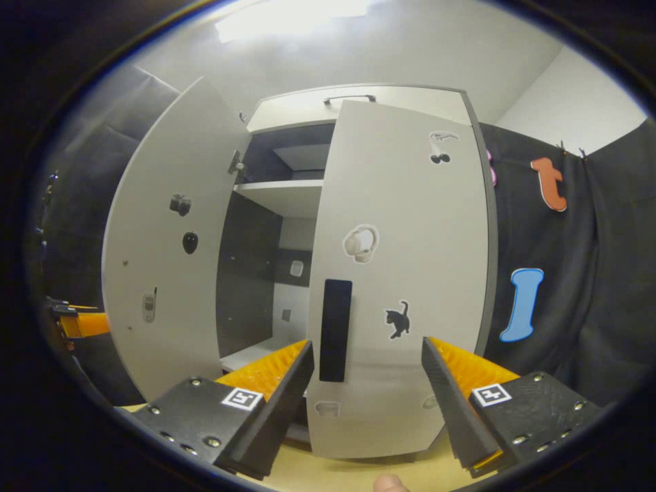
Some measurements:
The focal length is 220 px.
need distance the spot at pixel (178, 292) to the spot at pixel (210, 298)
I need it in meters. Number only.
0.091
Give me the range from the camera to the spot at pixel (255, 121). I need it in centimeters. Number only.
44.4
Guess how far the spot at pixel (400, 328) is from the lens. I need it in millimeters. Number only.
275
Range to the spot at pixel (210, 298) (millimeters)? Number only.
391
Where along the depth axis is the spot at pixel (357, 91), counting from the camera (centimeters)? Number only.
38.5
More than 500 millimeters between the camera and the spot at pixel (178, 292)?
Nope
